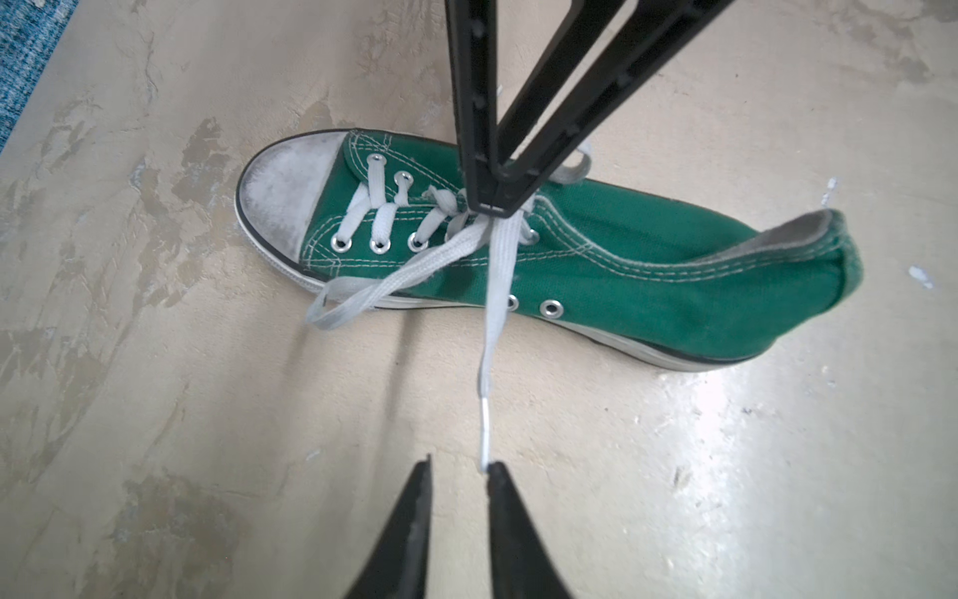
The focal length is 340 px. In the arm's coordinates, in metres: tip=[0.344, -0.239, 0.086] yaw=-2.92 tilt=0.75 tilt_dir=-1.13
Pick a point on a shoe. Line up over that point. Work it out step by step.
Shoe: at (622, 259)
Where the gripper would land: (486, 442)
Error right in the picture ≈ 0.059 m
Error up in the picture ≈ 0.068 m
Picture right, in the arm's axes = (cos(yaw), sin(yaw)) = (cos(-2.92), sin(-2.92)) = (-0.976, -0.220)
Picture up, in the arm's axes = (-sin(yaw), cos(yaw)) = (0.220, -0.976)
Move = error right × picture right + error up × picture up = 0.059 × (-0.976, -0.220) + 0.068 × (0.220, -0.976) = (-0.043, -0.079) m
New position = tip + move = (0.344, -0.239) + (-0.043, -0.079) = (0.301, -0.318) m
Length of the move = √((-0.043)² + (-0.079)²) = 0.090 m
Lined up to begin with (within 0.02 m)? 0.090 ≥ 0.02, so no
